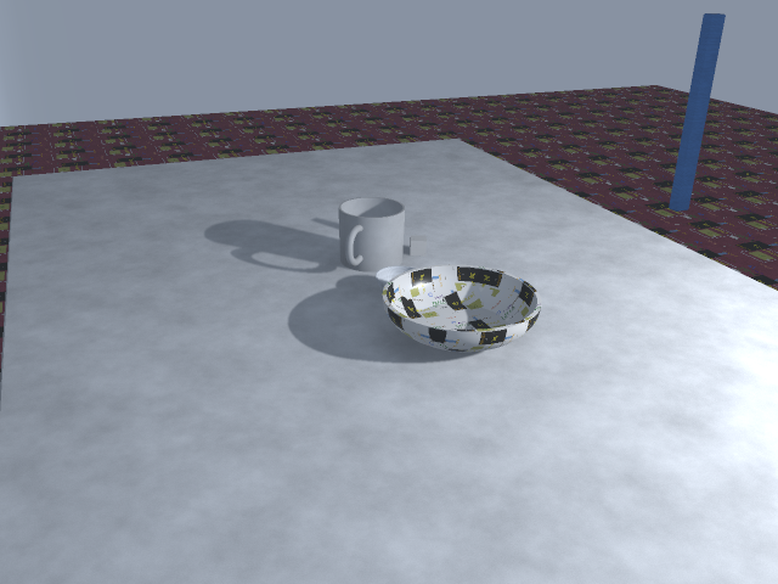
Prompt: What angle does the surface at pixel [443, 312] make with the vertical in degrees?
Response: 90

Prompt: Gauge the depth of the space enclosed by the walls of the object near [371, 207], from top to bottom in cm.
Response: 7

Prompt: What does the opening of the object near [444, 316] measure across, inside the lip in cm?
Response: 17

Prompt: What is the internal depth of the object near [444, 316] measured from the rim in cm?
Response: 4

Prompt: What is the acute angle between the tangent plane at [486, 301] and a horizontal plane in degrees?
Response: 36

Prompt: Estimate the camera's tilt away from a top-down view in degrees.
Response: 65

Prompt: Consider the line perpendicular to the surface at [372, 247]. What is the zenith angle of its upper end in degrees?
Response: 88

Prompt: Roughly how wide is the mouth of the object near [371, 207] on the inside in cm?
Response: 8

